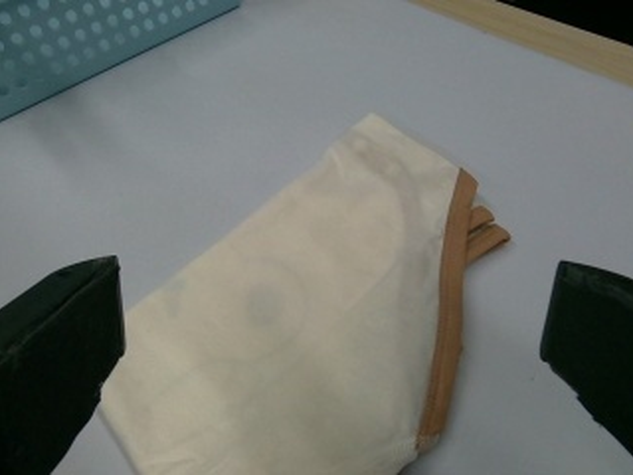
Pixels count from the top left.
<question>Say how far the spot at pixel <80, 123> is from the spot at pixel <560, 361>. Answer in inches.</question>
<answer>About 14.2 inches</answer>
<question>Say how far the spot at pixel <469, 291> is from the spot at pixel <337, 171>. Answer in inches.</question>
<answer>About 4.1 inches</answer>
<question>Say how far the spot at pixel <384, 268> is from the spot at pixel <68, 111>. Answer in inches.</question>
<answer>About 11.5 inches</answer>
